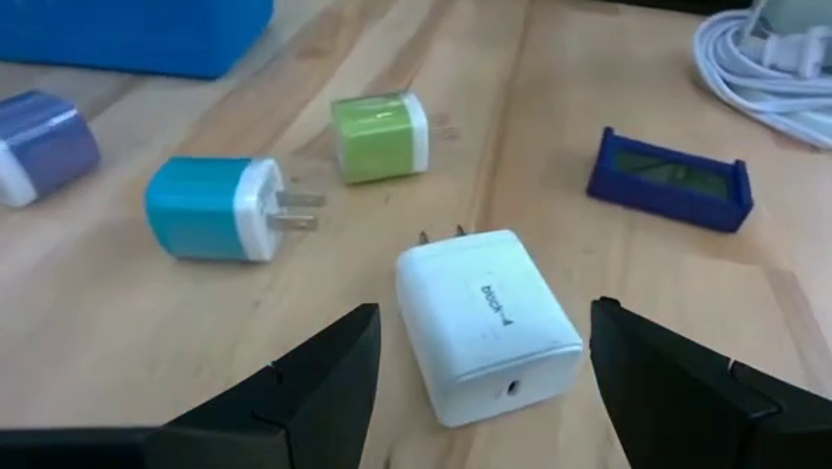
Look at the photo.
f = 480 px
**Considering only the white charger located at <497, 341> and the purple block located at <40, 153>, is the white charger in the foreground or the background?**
The foreground

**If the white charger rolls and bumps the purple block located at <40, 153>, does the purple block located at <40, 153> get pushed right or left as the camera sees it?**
Left

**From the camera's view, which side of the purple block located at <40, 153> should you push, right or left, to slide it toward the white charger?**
Left

